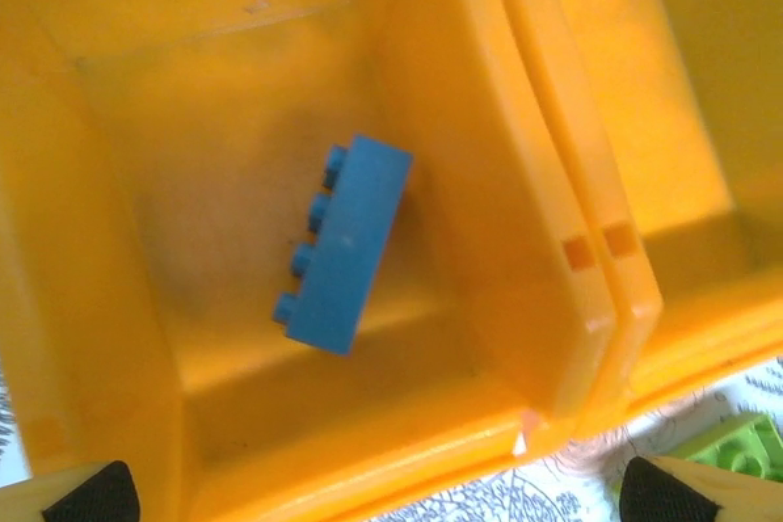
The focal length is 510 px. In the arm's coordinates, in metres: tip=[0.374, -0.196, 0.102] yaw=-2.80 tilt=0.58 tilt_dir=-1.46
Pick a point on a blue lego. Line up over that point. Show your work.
Blue lego: pixel (350, 218)
Going straight down, the gripper lands at: (350, 439)
Gap right in the image: about 0.000 m
Gap up in the image: about 0.064 m
Image right, in the arm's axes = (cos(yaw), sin(yaw)) = (cos(-2.80), sin(-2.80)) = (-0.942, -0.335)
Image up, in the arm's axes = (-sin(yaw), cos(yaw)) = (0.335, -0.942)
Move = gap right * image right + gap up * image up = 0.000 * (-0.942, -0.335) + 0.064 * (0.335, -0.942) = (0.021, -0.060) m
New position = tip + move = (0.374, -0.196) + (0.021, -0.060) = (0.395, -0.256) m
Distance to move = sqrt(0.021^2 + (-0.060)^2) = 0.064 m
Already lined up (within 0.02 m)? 0.064 >= 0.02, so no
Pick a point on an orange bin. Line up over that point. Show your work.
Orange bin: pixel (140, 133)
Going straight down, the gripper lands at: (350, 439)
Gap right in the image: about -0.069 m
Gap up in the image: about 0.100 m
Image right, in the arm's axes = (cos(yaw), sin(yaw)) = (cos(-2.80), sin(-2.80)) = (-0.942, -0.335)
Image up, in the arm's axes = (-sin(yaw), cos(yaw)) = (0.335, -0.942)
Move = gap right * image right + gap up * image up = -0.069 * (-0.942, -0.335) + 0.100 * (0.335, -0.942) = (0.098, -0.071) m
New position = tip + move = (0.374, -0.196) + (0.098, -0.071) = (0.472, -0.267) m
Distance to move = sqrt(0.098^2 + (-0.071)^2) = 0.121 m
Already lined up (within 0.02 m)? 0.121 >= 0.02, so no
